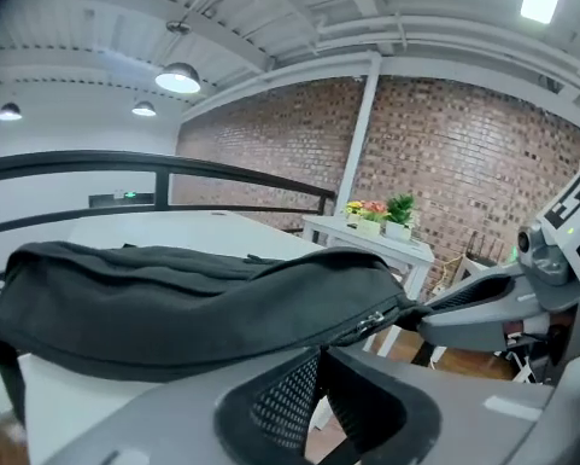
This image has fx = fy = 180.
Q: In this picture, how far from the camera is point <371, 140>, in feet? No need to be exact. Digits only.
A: 5
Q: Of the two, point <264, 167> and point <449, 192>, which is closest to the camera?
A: point <449, 192>
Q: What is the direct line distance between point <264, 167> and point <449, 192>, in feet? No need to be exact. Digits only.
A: 8
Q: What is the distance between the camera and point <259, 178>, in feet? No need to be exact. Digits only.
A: 4
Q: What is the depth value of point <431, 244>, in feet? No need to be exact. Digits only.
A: 4
